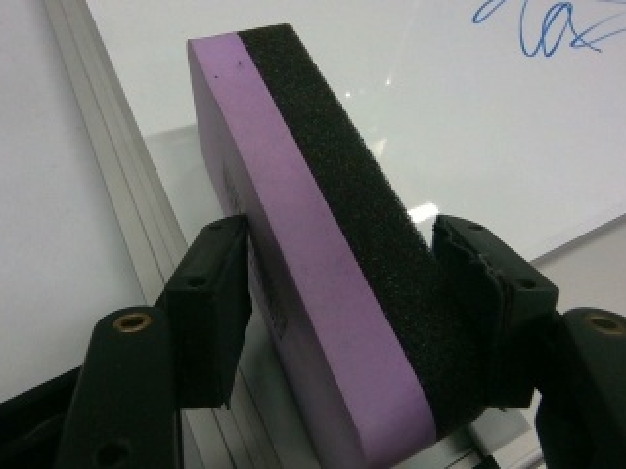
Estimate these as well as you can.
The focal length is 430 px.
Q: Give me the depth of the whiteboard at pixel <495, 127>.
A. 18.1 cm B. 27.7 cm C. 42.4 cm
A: A. 18.1 cm
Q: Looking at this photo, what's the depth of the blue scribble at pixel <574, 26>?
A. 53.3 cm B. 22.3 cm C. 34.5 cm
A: B. 22.3 cm
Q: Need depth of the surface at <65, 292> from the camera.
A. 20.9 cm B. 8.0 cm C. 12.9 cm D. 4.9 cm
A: C. 12.9 cm
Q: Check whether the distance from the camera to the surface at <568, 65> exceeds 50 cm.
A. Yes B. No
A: B. No
